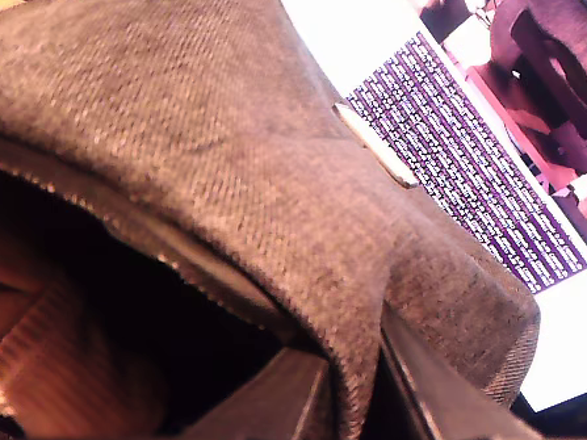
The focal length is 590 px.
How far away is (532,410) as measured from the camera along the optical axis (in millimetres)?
607

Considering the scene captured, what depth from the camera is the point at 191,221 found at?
104 millimetres

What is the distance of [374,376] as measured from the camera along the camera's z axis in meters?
0.106

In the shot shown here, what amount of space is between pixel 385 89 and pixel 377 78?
0.015 meters

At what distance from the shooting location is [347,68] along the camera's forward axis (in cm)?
62.0

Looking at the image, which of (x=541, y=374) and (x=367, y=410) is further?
(x=541, y=374)

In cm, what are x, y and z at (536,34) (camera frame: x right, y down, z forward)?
(21.6, -16.5, 50.8)

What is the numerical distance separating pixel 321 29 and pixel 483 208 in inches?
9.98

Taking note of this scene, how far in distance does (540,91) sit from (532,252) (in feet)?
0.508

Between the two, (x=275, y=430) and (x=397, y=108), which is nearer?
(x=275, y=430)

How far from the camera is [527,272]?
1.864 feet

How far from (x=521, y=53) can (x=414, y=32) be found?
0.107m

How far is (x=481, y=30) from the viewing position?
53.3 cm

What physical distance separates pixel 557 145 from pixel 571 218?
70 mm

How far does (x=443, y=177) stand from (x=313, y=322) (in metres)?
0.516

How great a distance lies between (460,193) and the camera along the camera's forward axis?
1.924ft

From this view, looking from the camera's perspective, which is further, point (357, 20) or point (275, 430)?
point (357, 20)

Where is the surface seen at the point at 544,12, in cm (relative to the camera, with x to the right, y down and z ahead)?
(21.9, -18.2, 49.9)

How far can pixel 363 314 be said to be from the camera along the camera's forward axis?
110mm

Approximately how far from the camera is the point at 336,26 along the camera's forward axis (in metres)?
0.613

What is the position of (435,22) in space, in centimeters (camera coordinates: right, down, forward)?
(13.6, -18.9, 55.4)
